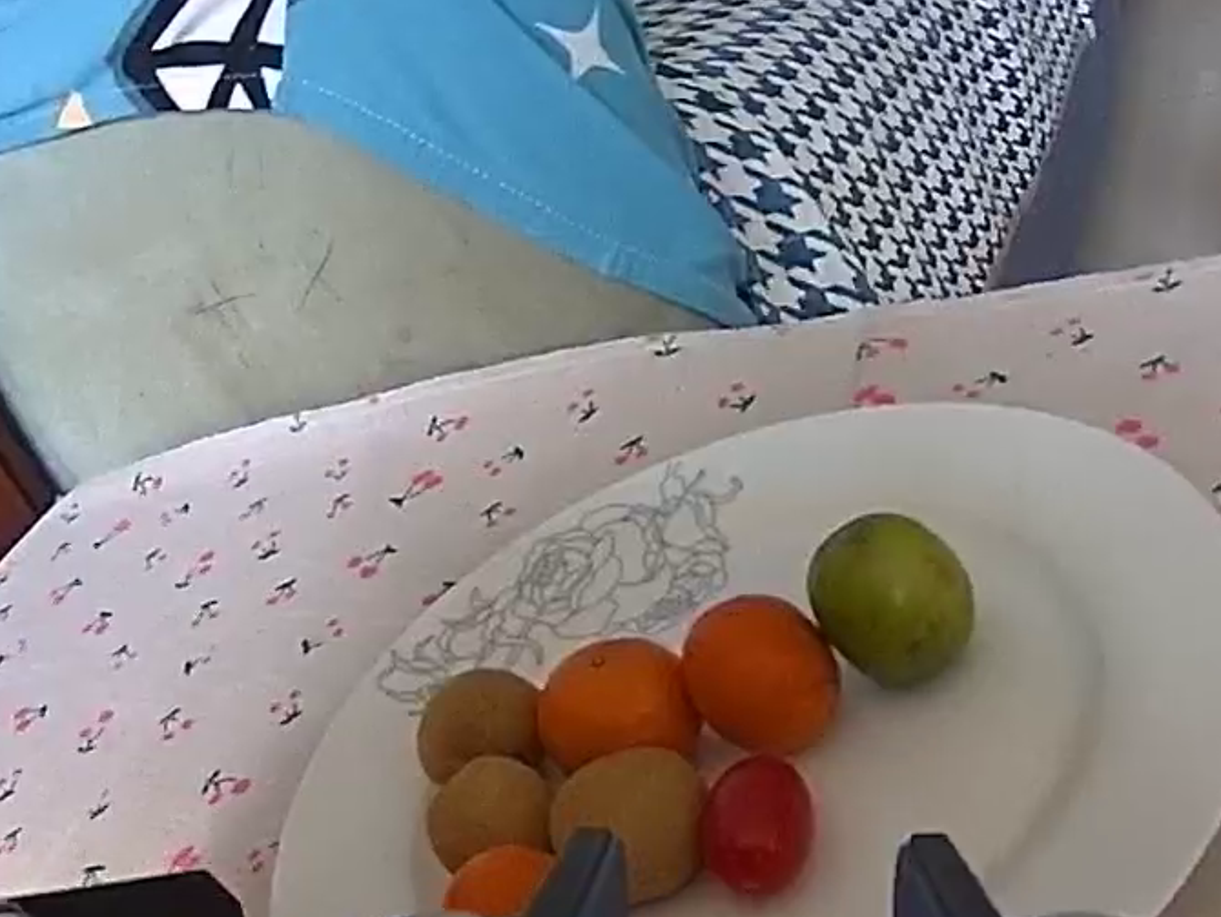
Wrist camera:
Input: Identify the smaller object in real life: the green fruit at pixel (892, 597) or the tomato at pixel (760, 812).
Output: The tomato
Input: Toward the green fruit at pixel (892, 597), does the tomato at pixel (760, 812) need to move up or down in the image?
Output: Up
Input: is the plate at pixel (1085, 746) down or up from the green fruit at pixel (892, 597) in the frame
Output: Down
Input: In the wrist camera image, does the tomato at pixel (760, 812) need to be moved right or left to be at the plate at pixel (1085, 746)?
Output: Right
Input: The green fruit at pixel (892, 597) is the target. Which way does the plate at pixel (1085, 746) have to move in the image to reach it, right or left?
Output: Left
